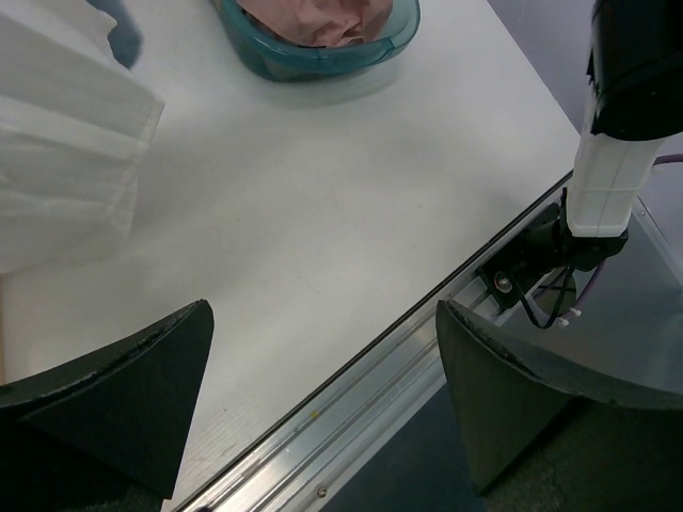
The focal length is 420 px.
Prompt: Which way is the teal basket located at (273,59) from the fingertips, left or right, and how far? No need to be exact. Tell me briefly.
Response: Should be 68 mm left.

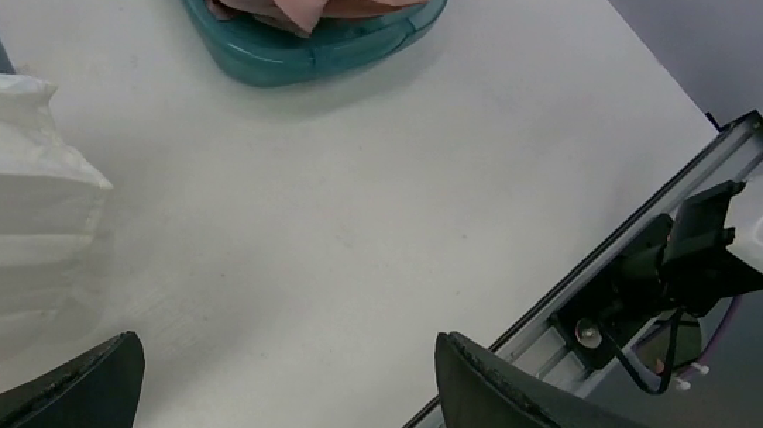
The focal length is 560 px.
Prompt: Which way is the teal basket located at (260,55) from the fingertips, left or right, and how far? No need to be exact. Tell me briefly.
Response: Should be 38 mm left.

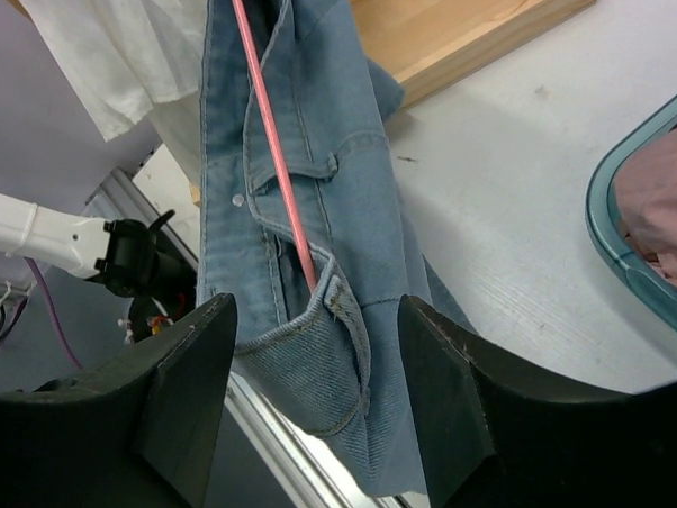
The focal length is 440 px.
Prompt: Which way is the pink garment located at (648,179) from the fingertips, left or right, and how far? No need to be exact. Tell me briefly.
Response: Should be 261 mm right.

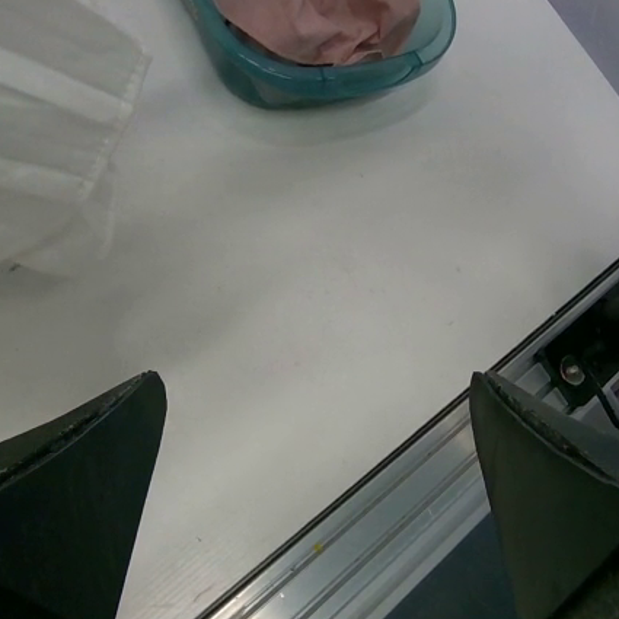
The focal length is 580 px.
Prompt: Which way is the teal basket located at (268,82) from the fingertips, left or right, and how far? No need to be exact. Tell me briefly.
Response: Should be 56 mm left.

